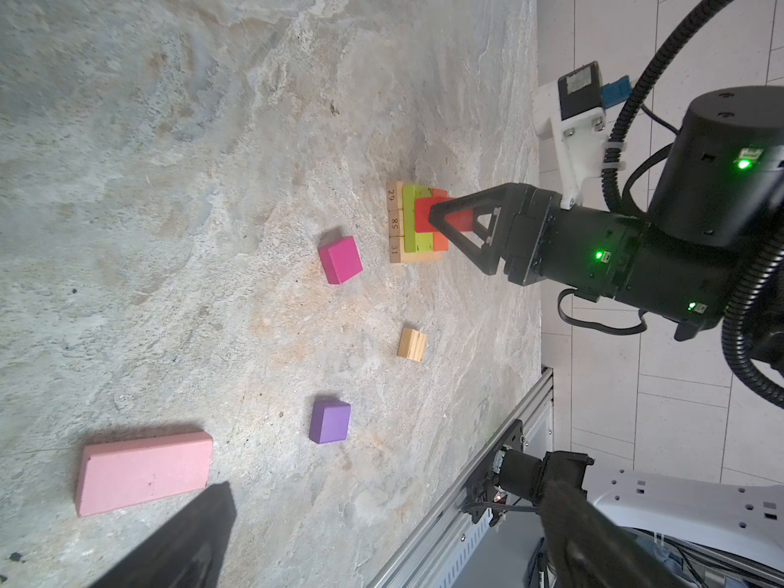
1. Trimming a strip off just one side edge, which side, right or left, would you crop to cut out the small tan cube at (413, 345) but keep the pink block at (135, 471)?
Right.
2. Which way should a wrist camera swing, right or left, to re-center its view from the pink block at (135, 471) to the small tan cube at (413, 345)?
Right.
3. Which of the small tan cube at (413, 345) or the pink block at (135, 471) would a ball rolled straight from the camera at constant speed take longer to hit, if aimed at each in turn?
The small tan cube.
4. Would the lime green block at (420, 242) need a longer hook than the pink block at (135, 471) to pull it in to the camera?
Yes.
